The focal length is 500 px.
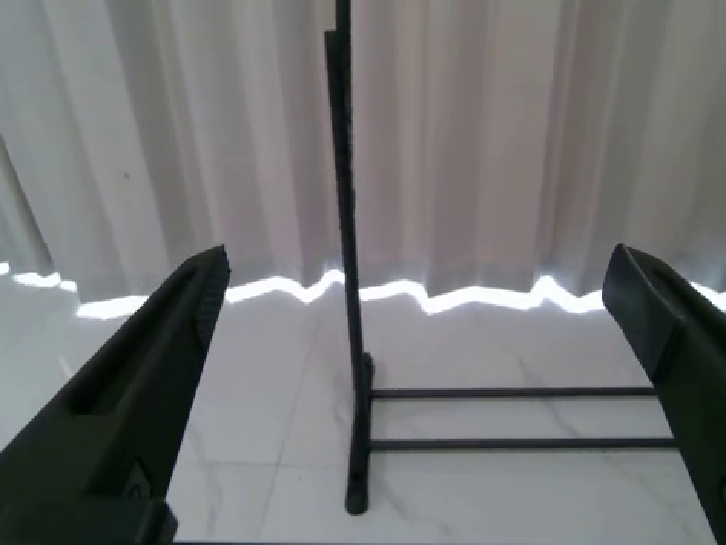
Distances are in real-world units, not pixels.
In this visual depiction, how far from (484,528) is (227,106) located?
1076 mm

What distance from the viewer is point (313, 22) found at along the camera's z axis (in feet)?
3.71

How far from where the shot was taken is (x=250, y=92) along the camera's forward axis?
1209mm

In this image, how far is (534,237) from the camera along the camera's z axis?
4.373ft

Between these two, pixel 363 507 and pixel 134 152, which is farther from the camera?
pixel 134 152

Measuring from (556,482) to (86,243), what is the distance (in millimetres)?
1340

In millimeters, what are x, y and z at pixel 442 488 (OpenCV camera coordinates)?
(144, 394, 894)

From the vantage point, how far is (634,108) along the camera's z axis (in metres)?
1.16

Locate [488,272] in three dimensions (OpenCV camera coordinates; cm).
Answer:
(35.5, 0.1, 140.6)

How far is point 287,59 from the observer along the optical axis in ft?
3.79

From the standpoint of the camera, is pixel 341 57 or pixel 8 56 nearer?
pixel 341 57

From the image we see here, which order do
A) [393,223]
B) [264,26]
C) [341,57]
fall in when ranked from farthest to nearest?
1. [393,223]
2. [264,26]
3. [341,57]

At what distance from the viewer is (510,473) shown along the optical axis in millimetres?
915

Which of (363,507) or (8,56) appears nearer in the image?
(363,507)

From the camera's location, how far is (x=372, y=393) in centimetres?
109.2

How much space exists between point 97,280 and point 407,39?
3.559ft

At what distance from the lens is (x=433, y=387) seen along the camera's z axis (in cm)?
111.0

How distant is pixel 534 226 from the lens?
1.32 m

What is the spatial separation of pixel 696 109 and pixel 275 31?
3.276ft

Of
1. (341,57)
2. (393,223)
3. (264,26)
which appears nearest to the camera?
(341,57)

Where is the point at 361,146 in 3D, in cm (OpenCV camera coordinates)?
(-0.6, -31.8, 126.1)

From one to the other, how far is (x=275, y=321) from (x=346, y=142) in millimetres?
723

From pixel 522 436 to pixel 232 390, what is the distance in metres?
0.63
